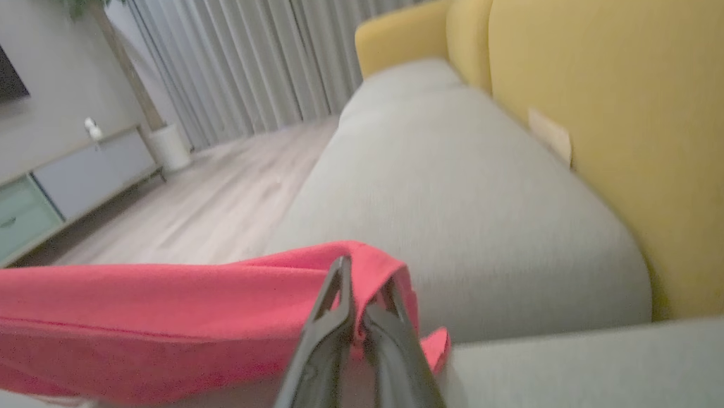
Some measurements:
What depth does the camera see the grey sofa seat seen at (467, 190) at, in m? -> Its depth is about 0.579 m.
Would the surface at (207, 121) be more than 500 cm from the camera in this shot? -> no
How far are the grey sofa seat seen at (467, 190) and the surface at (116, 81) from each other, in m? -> roughly 3.500 m
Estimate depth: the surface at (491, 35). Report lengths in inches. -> Somewhere near 47.6 in.
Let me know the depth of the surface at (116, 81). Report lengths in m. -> Around 3.017 m.
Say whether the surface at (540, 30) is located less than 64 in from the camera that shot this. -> yes
